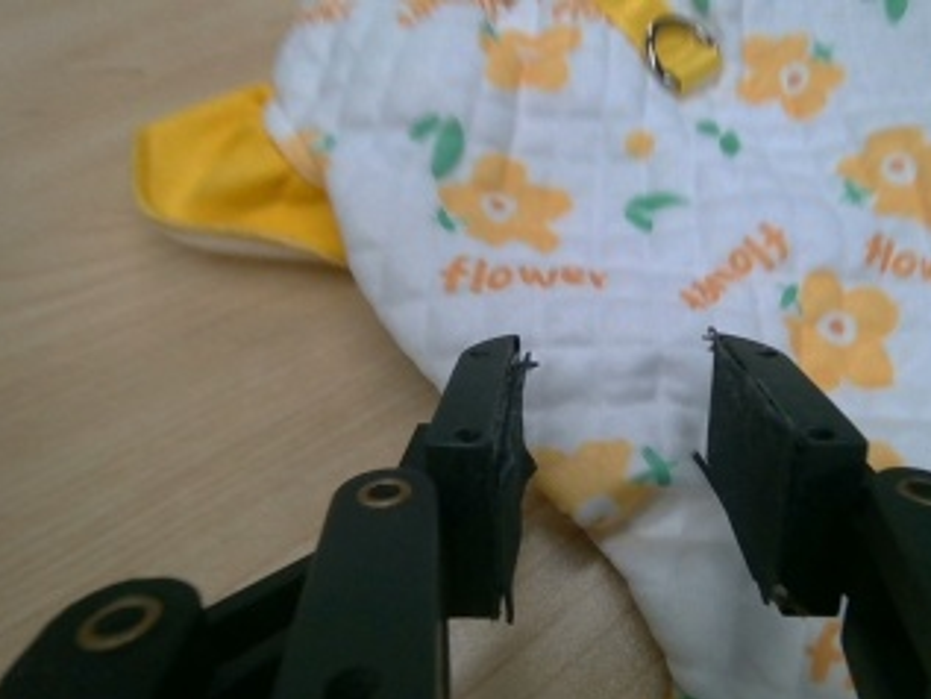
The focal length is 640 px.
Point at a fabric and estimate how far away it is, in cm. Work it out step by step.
Pixel: (221, 186)
Opposite edges: (161, 219), (317, 167)
Span in pixels = √((317 - 161)² + (219 - 167)²) = 164 px
Actual span ≈ 3.8 cm
Distance from the camera = focal length × actual span / span in pixels = 640 × 3.8 / 164 = 14.8 cm
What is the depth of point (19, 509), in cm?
12.3
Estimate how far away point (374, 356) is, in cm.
14.0
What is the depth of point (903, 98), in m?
0.166
